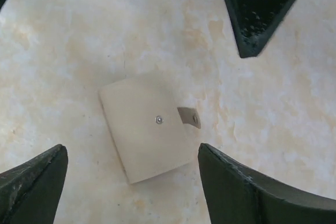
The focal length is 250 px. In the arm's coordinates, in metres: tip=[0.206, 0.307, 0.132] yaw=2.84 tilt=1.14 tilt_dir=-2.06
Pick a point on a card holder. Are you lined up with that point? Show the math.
Card holder: at (148, 127)
Spot straight below the gripper: (90, 163)
Offset right in the image ≈ 0.061 m
Offset up in the image ≈ 0.040 m
Image right, in the arm's axes = (cos(yaw), sin(yaw)) = (cos(2.84), sin(2.84)) = (-0.955, 0.297)
Image up, in the arm's axes = (-sin(yaw), cos(yaw)) = (-0.297, -0.955)
Move = offset right × image right + offset up × image up = 0.061 × (-0.955, 0.297) + 0.040 × (-0.297, -0.955) = (-0.070, -0.020) m
Target = tip + move = (0.206, 0.307) + (-0.070, -0.020) = (0.136, 0.287) m
Length of the move = √((-0.070)² + (-0.020)²) = 0.073 m
Lined up (within 0.02 m)? 0.073 ≥ 0.02, so no
